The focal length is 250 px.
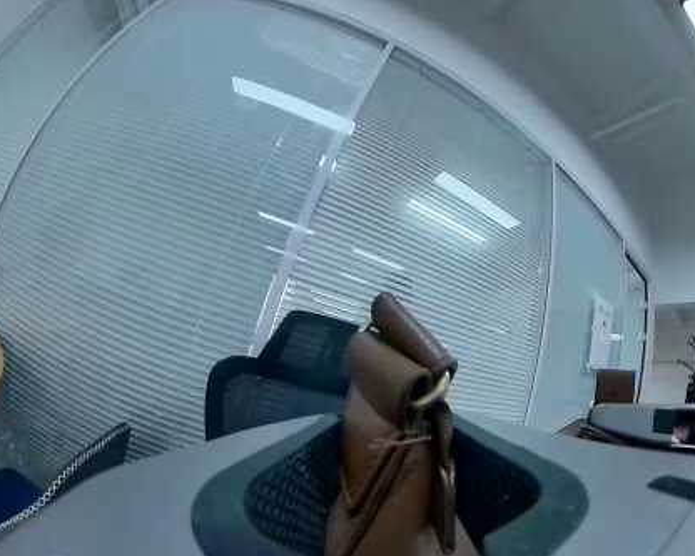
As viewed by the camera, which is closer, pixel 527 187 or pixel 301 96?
pixel 301 96

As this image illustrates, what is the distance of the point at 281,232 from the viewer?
0.700m

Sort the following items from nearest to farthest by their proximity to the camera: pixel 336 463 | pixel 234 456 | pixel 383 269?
pixel 234 456
pixel 336 463
pixel 383 269

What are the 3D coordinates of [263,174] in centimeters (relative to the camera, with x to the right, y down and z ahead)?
(-25.0, -30.0, 71.0)

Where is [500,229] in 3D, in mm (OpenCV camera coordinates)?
(626, -211, 917)

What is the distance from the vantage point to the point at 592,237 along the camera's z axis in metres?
1.142

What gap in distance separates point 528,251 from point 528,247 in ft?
0.053

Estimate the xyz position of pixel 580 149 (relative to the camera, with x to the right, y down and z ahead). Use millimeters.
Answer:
(1639, -987, 1255)

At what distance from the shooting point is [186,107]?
2.214 ft

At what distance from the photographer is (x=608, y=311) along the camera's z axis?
110.4cm

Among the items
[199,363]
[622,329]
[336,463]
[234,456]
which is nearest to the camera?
[234,456]

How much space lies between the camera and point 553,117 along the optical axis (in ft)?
3.958

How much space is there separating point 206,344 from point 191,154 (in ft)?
1.760

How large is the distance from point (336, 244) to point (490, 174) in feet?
2.537

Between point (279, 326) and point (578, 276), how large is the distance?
1502 mm

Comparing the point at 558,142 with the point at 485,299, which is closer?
the point at 485,299

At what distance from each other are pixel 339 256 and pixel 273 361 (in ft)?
1.140

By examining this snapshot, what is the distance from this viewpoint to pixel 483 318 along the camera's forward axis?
0.833 m

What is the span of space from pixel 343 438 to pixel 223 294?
0.630 metres

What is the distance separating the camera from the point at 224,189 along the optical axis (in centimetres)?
67.7

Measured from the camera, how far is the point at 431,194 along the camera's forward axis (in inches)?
33.43

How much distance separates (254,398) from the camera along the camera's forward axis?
1.671 feet
